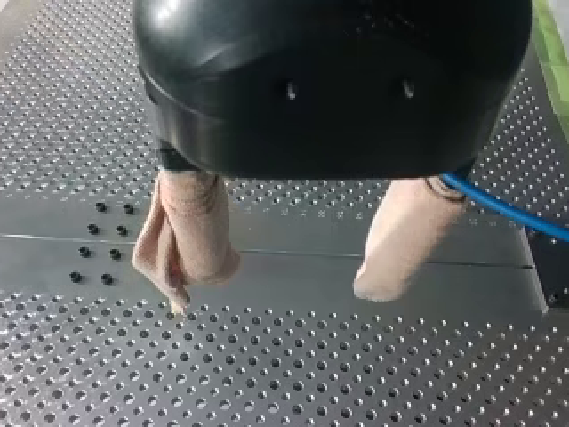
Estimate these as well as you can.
The point at (x=47, y=45) sits 769mm from the camera.
Between the point at (x=205, y=369) and the point at (x=544, y=290), the distance is 325mm.
The point at (x=32, y=162) lies at roughly 618mm from the camera.
The camera sees the point at (x=153, y=289) at a depth of 512mm.
The photo places the point at (x=75, y=64) at a depth of 741mm.
